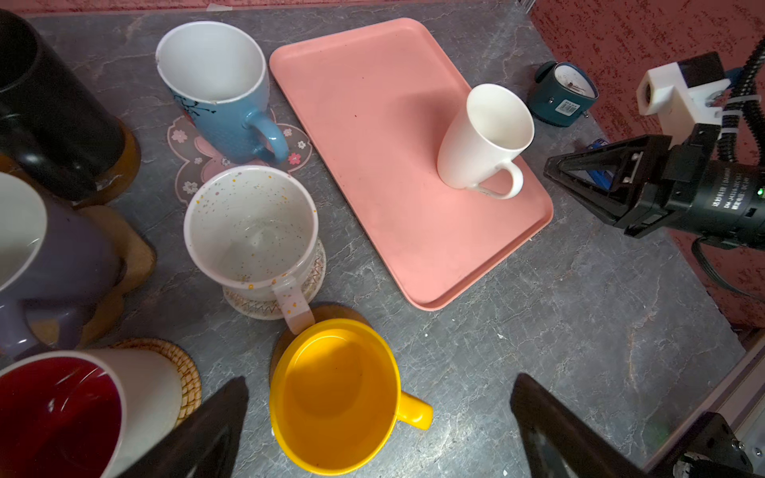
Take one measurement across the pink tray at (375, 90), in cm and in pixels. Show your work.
Physical size ≈ 38.4 cm
Opposite edges: (325, 36), (492, 267)
Size in pixels = √((492 − 325)² + (267 − 36)²) = 285 px
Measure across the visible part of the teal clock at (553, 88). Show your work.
Physical size ≈ 10.1 cm
Opposite edges: (536, 71), (580, 115)
Size in pixels = √((580 − 536)² + (115 − 71)²) = 62 px
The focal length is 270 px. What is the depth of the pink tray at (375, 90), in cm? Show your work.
Depth = focal length × physical size ÷ size in pixels = 270 × 38.4 ÷ 285 = 36.4 cm
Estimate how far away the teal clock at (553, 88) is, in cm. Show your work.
Depth = focal length × physical size ÷ size in pixels = 270 × 10.1 ÷ 62 = 44.0 cm
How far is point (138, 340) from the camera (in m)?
0.24
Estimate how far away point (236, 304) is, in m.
0.26
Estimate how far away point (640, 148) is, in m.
0.23
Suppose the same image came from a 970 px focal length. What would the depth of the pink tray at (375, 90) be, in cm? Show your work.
Depth = focal length × physical size ÷ size in pixels = 970 × 38.4 ÷ 285 = 130.7 cm
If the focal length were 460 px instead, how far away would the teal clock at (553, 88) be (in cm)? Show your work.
Depth = focal length × physical size ÷ size in pixels = 460 × 10.1 ÷ 62 = 74.9 cm
